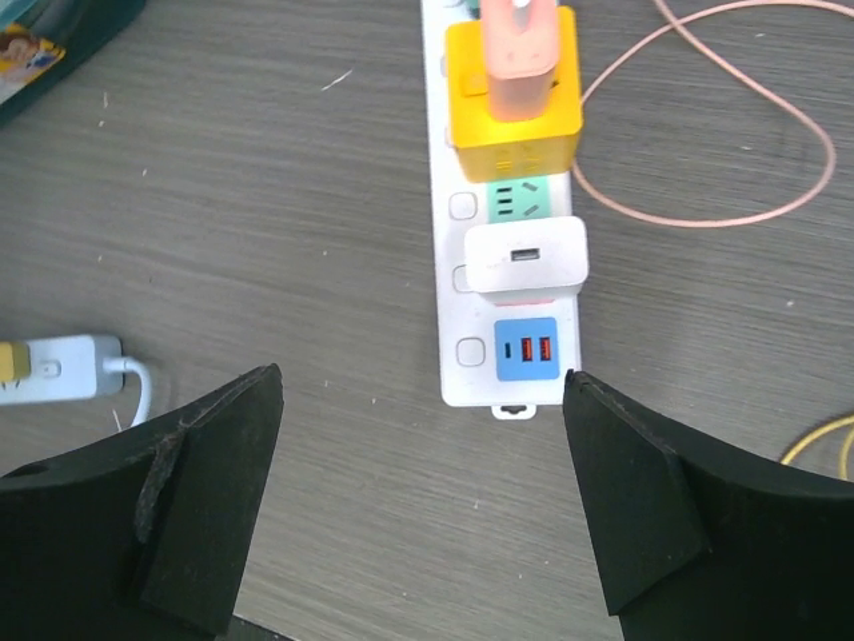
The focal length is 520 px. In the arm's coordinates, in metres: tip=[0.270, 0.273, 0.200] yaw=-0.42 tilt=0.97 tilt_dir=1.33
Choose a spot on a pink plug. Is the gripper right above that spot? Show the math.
Pink plug: pixel (525, 47)
Going straight down, the gripper lands at: (488, 371)
Offset right in the image ≈ 0.028 m
Offset up in the image ≈ 0.122 m
Image right, in the arm's axes = (cos(yaw), sin(yaw)) = (cos(-0.42), sin(-0.42)) = (0.913, -0.408)
Image up, in the arm's axes = (-sin(yaw), cos(yaw)) = (0.408, 0.913)
Move = offset right · image right + offset up · image up = 0.028 · (0.913, -0.408) + 0.122 · (0.408, 0.913) = (0.075, 0.100) m
Target = tip + move = (0.270, 0.273) + (0.075, 0.100) = (0.345, 0.373) m
Length of the move = √(0.075² + 0.100²) = 0.125 m
Lined up (within 0.02 m)? 0.125 ≥ 0.02, so no
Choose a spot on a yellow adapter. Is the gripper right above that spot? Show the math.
Yellow adapter: pixel (518, 150)
Going straight down, the gripper lands at: (488, 371)
Offset right in the image ≈ 0.021 m
Offset up in the image ≈ 0.106 m
Image right, in the arm's axes = (cos(yaw), sin(yaw)) = (cos(-0.42), sin(-0.42)) = (0.913, -0.408)
Image up, in the arm's axes = (-sin(yaw), cos(yaw)) = (0.408, 0.913)
Move = offset right · image right + offset up · image up = 0.021 · (0.913, -0.408) + 0.106 · (0.408, 0.913) = (0.062, 0.088) m
Target = tip + move = (0.270, 0.273) + (0.062, 0.088) = (0.332, 0.361) m
Length of the move = √(0.062² + 0.088²) = 0.108 m
Lined up (within 0.02 m)? 0.108 ≥ 0.02, so no
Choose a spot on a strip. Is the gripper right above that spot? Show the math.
Strip: pixel (441, 267)
Going straight down, the gripper lands at: (488, 371)
Offset right in the image ≈ -0.027 m
Offset up in the image ≈ 0.059 m
Image right, in the arm's axes = (cos(yaw), sin(yaw)) = (cos(-0.42), sin(-0.42)) = (0.913, -0.408)
Image up, in the arm's axes = (-sin(yaw), cos(yaw)) = (0.408, 0.913)
Move = offset right · image right + offset up · image up = -0.027 · (0.913, -0.408) + 0.059 · (0.408, 0.913) = (-0.001, 0.065) m
Target = tip + move = (0.270, 0.273) + (-0.001, 0.065) = (0.269, 0.338) m
Length of the move = √((-0.001)² + 0.065²) = 0.065 m
Lined up (within 0.02 m)? 0.065 ≥ 0.02, so no
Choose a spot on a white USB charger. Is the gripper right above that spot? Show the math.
White USB charger: pixel (526, 254)
Going straight down, the gripper lands at: (488, 371)
Offset right in the image ≈ 0.025 m
Offset up in the image ≈ 0.054 m
Image right, in the arm's axes = (cos(yaw), sin(yaw)) = (cos(-0.42), sin(-0.42)) = (0.913, -0.408)
Image up, in the arm's axes = (-sin(yaw), cos(yaw)) = (0.408, 0.913)
Move = offset right · image right + offset up · image up = 0.025 · (0.913, -0.408) + 0.054 · (0.408, 0.913) = (0.045, 0.039) m
Target = tip + move = (0.270, 0.273) + (0.045, 0.039) = (0.315, 0.312) m
Length of the move = √(0.045² + 0.039²) = 0.060 m
Lined up (within 0.02 m)? 0.060 ≥ 0.02, so no
